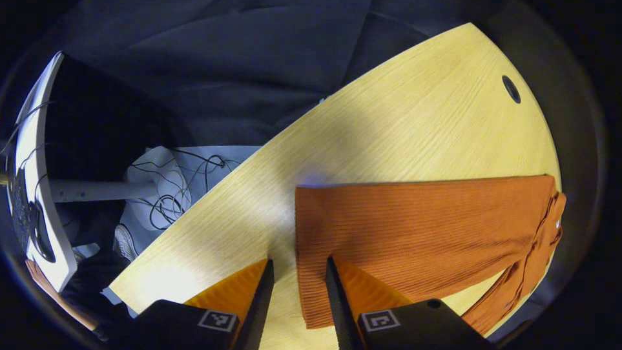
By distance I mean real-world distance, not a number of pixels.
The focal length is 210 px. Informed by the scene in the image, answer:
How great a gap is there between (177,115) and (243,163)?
37.04 inches

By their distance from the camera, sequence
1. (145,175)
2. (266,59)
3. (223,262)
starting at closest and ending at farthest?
(223,262) < (266,59) < (145,175)

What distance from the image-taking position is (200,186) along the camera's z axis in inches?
40.17

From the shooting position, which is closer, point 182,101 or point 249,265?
point 249,265

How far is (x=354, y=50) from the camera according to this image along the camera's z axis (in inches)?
20.78

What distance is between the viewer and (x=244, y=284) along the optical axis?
99mm

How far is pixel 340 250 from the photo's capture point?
13.7cm

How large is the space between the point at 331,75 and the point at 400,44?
294 millimetres

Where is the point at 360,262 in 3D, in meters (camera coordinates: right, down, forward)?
(0.037, 0.074, 0.138)

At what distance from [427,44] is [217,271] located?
32.5 cm

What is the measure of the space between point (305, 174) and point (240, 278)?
88 mm

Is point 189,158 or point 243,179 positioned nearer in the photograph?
point 243,179

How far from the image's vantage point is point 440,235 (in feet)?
0.483

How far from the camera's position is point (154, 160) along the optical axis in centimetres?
91.6

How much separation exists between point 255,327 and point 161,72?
0.736m

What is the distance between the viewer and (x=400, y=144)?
14.8cm

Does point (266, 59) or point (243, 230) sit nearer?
point (243, 230)

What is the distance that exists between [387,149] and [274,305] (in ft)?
0.540

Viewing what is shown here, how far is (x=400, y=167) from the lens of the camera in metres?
0.147

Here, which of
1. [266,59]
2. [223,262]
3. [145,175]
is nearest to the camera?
[223,262]

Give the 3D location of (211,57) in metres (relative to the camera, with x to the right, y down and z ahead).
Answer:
(-0.286, -0.394, 0.461)

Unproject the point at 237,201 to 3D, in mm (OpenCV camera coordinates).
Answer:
(-50, 20, 132)

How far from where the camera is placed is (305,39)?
45.3 cm
